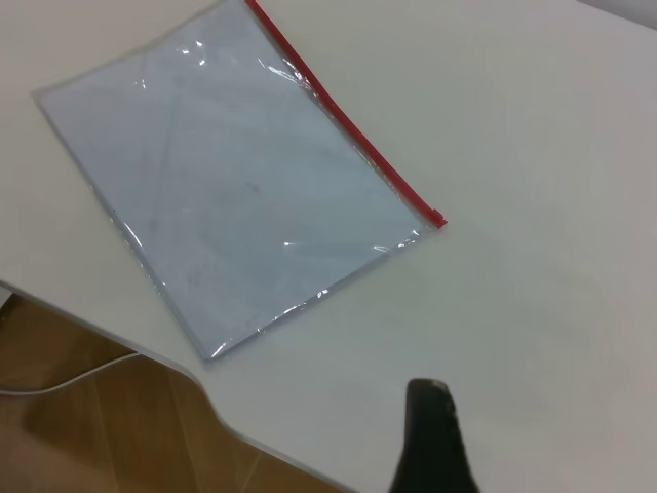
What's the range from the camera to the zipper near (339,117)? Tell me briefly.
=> It's about 59.5 centimetres away.
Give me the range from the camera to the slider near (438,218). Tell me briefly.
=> Approximately 55.1 centimetres.
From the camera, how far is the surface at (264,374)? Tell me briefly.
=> That's 47.3 centimetres.
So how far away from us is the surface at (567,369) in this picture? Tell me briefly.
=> Roughly 49.4 centimetres from the viewpoint.
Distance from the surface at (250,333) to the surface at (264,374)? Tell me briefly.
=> That's roughly 3.4 centimetres.
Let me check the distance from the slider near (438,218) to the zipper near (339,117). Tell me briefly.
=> Straight line: 13.8 centimetres.
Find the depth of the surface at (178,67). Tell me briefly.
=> Estimated at 61.1 centimetres.
